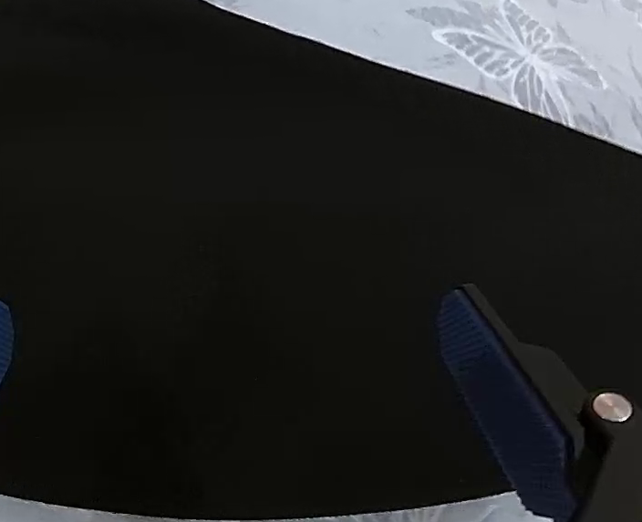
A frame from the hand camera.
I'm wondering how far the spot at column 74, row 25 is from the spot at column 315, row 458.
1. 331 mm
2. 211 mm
2
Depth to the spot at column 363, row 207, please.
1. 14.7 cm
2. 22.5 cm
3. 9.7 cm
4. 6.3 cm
2
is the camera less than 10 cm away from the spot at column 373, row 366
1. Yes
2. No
2
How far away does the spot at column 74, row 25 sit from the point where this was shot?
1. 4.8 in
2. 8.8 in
2
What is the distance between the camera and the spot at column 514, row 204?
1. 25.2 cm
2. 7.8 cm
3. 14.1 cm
1
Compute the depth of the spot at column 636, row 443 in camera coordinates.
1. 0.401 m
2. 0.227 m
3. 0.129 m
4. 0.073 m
4
